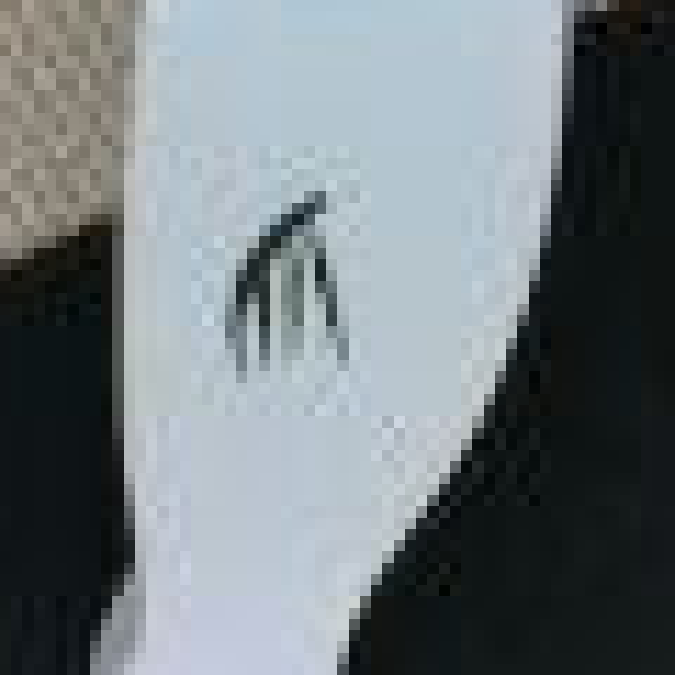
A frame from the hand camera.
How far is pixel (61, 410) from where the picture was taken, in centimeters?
It's roughly 12.2 centimeters from the lens.
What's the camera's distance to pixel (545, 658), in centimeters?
Around 14.0 centimeters.
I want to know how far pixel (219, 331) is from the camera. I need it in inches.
Somewhere near 3.8 inches.
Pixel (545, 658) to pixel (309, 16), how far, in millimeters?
About 71 millimeters, straight-line.
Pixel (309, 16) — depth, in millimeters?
That's 85 millimeters.
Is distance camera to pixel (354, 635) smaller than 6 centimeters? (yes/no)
no
